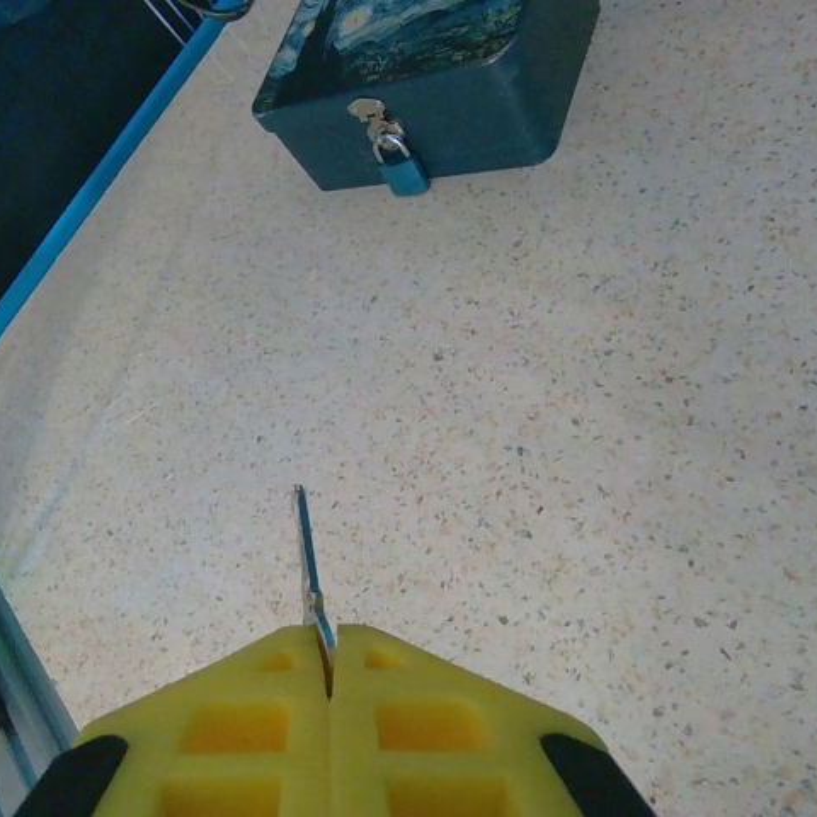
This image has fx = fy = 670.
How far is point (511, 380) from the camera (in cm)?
31.6
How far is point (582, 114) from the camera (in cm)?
36.2
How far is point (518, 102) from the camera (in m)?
0.331
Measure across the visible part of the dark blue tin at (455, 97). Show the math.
Actual size ≈ 18.5 cm
Opposite edges: (256, 97), (571, 97)
Size in pixels = 571 - 256 = 315 px
